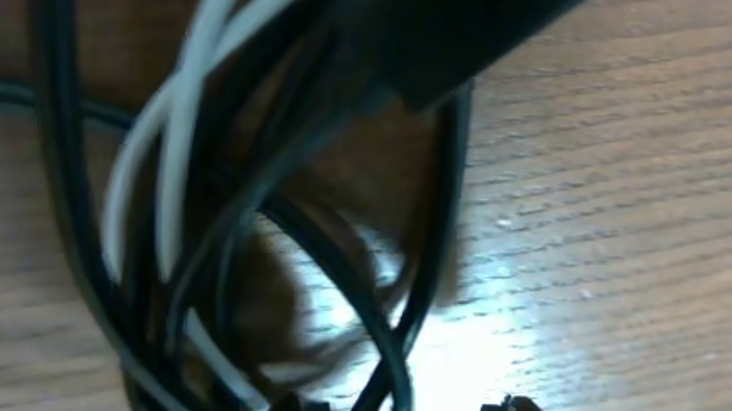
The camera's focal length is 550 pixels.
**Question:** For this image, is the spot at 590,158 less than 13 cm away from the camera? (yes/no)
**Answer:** yes

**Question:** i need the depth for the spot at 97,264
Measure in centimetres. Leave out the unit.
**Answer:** 8.9

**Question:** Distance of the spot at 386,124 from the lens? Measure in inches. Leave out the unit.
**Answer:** 3.6

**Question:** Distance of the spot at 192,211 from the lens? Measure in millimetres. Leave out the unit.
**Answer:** 89

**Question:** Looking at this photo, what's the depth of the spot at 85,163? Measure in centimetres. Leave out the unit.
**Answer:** 8.7

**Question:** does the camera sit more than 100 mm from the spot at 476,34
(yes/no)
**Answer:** no

